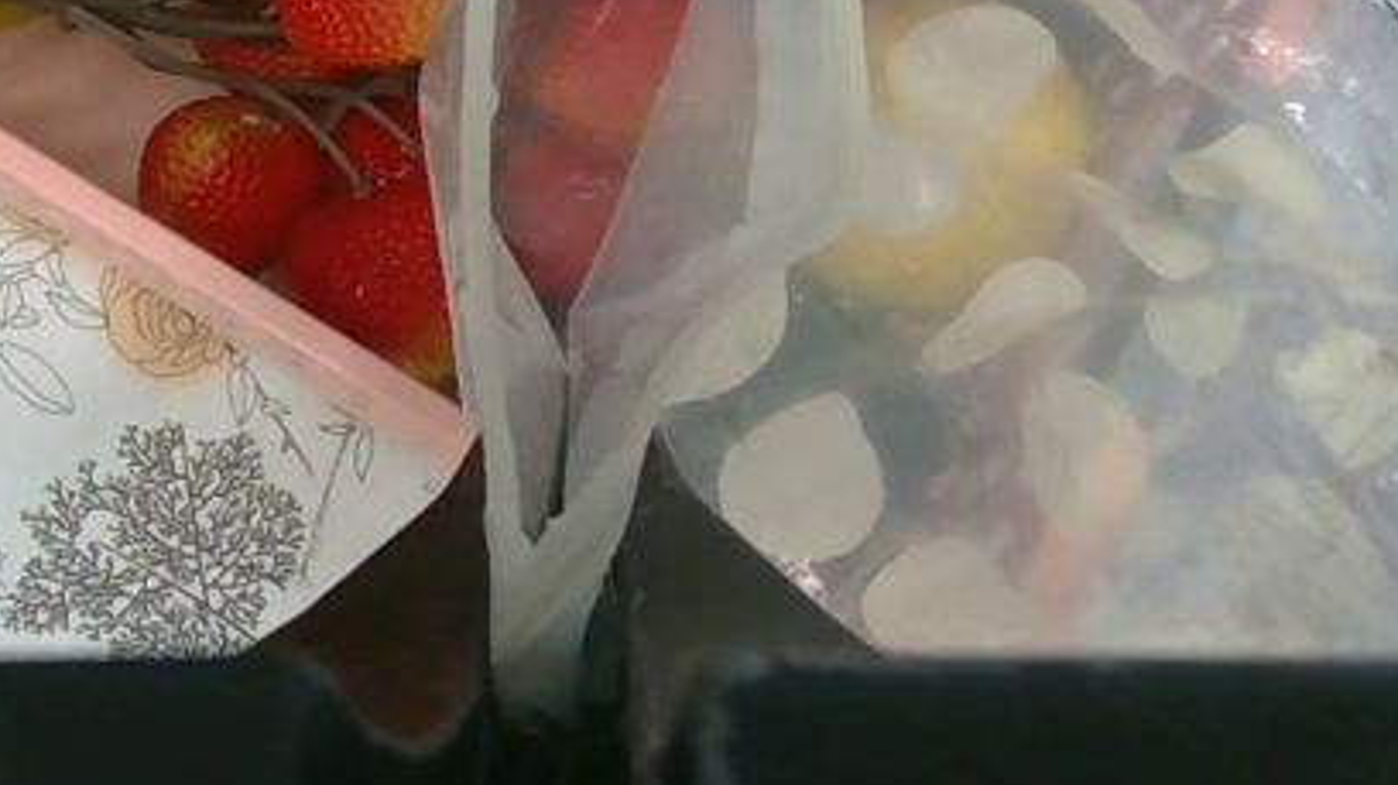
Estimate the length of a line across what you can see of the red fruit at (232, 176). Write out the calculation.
Physical span ≈ 3.1 cm
Edge pixels: (158, 127), (295, 218)
Span in the image = √((295 − 158)² + (218 − 127)²) = 164 px
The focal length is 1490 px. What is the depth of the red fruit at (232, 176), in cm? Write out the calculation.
Distance = focal length × physical span / span in the image = 1490 × 3.1 / 164 = 28.2 cm
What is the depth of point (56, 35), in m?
0.314
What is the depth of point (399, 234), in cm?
26.6
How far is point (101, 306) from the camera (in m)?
0.309
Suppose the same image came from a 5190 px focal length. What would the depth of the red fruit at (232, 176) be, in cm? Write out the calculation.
Distance = focal length × physical span / span in the image = 5190 × 3.1 / 164 = 98.1 cm
